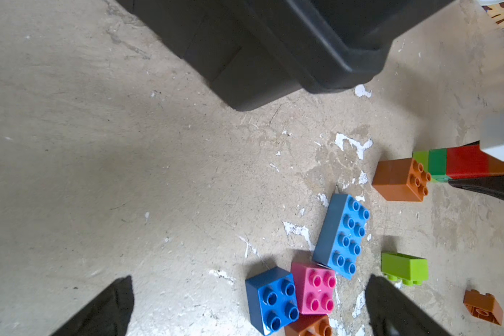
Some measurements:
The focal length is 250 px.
Question: vertical offset, wrist-cam image, gripper line to the orange-brown brick at pixel (310, 332)
A. down 4.4 inches B. up 4.4 inches
Answer: A.

Question: Lateral shift needed to align the end effector with the blue square at pixel (271, 290)?
Answer: Right 0.5 inches.

Question: Give the distance from the end effector fingertips to the pink square at pixel (314, 279).
A. 9.3 inches B. 1.2 inches C. 2.4 inches D. 4.7 inches
Answer: D.

Question: Please report the left/right offset of the orange-brown brick at pixel (310, 332) from the gripper.
A. left 1.7 inches B. right 1.7 inches
Answer: B.

Question: Along the approach direction, how far is the orange-brown brick at pixel (310, 332) past the fingertips?
A. 17.1 inches B. 8.1 inches C. 3.9 inches D. 1.8 inches
Answer: D.

Question: Estimate how much forward motion is left before the fingertips draw even with the blue square at pixel (271, 290).
A. 0.6 inches B. 2.1 inches C. 1.1 inches
Answer: B.

